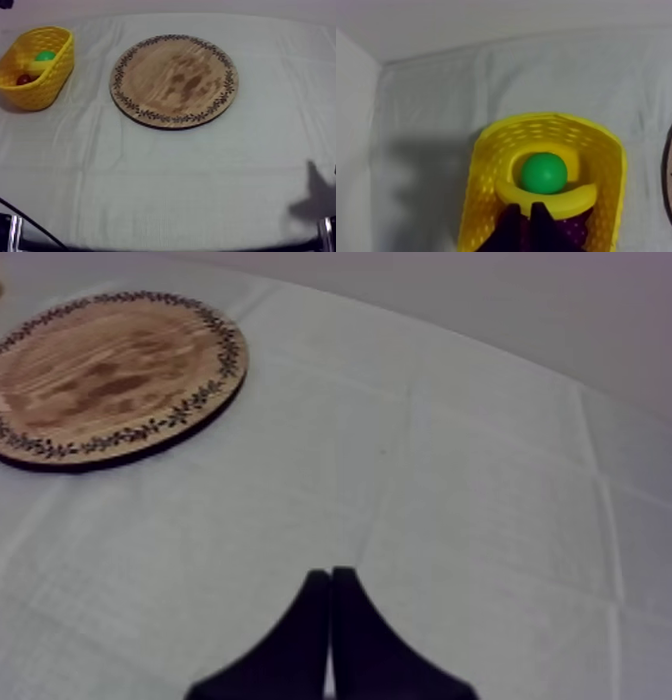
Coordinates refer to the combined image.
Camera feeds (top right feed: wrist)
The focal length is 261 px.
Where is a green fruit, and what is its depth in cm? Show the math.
Position in the image: (543, 172)
Edge pixels: (521, 173), (566, 173)
Size in pixels = 566 - 521 = 45 px
Real size: about 6.4 cm
Depth = focal length * real size / size in pixels = 261 * 6.4 / 45 = 37.1 cm
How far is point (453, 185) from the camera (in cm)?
42.0
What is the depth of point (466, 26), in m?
0.43
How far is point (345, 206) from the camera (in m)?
0.36
